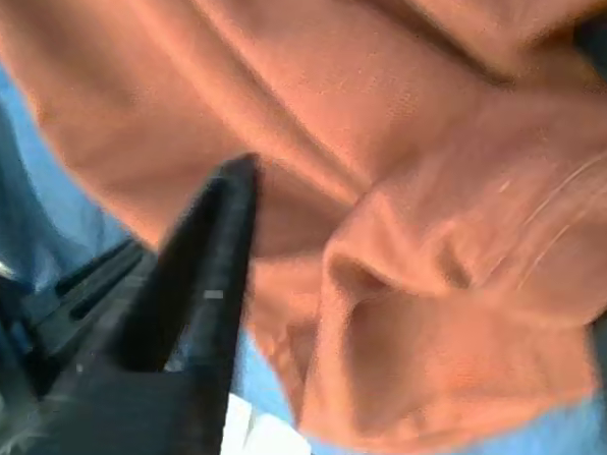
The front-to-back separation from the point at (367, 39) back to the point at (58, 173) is 0.213 m.
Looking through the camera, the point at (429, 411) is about 0.200 m away.
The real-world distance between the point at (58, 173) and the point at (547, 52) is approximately 0.299 m.
